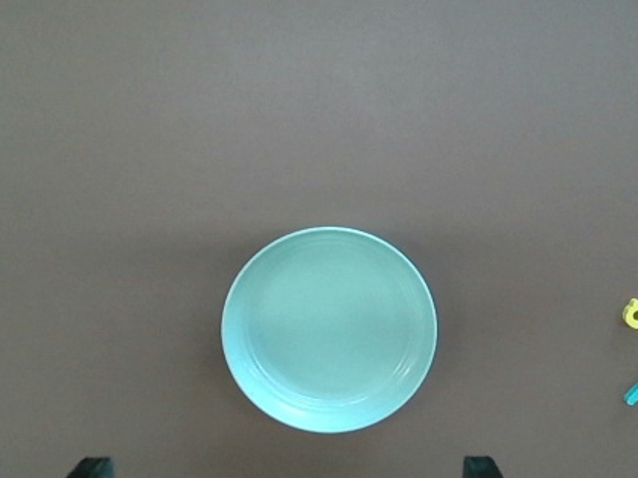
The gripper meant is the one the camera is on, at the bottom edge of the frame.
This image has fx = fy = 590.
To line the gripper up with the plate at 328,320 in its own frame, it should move 10 millimeters to the right and 42 millimeters down.
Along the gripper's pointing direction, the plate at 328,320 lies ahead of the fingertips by 396 millimeters.
